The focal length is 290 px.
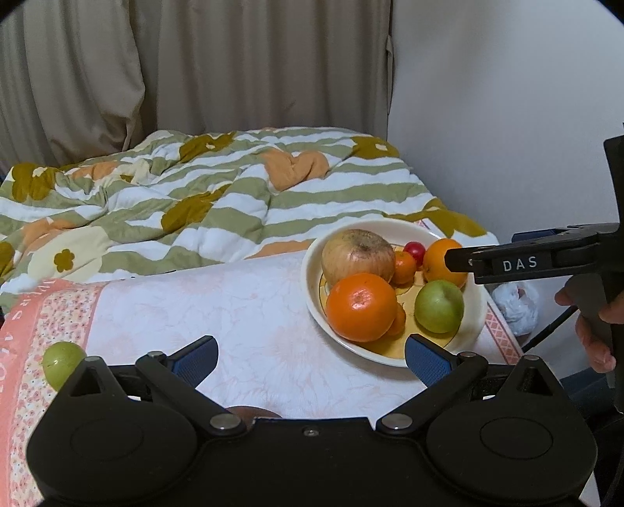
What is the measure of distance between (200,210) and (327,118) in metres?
0.951

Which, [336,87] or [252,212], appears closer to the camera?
[252,212]

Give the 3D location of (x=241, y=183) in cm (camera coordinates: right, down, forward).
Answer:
(-18.3, -23.1, 72.6)

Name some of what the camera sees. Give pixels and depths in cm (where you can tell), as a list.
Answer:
- bowl (312, 273): 29.9 cm
- striped flowered quilt (218, 194)
- white plastic bag (514, 307): 63.0 cm
- small green fruit (62, 362)

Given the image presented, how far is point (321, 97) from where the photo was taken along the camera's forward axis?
1.212 m

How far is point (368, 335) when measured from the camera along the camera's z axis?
0.223 metres

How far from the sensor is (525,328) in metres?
0.608

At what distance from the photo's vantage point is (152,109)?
1.019 meters

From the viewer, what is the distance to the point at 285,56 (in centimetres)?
101.5

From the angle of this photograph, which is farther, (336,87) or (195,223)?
(336,87)

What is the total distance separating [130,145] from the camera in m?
1.056

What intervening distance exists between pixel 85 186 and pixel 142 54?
0.616 metres

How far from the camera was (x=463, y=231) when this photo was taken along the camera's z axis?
0.530m

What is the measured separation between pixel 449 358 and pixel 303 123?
1412 mm

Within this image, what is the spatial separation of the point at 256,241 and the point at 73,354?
479 millimetres

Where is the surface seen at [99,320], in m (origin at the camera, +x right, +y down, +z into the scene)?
(-0.247, 0.057, 0.270)

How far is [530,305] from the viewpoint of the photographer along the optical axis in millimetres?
612

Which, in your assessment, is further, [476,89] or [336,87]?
[336,87]
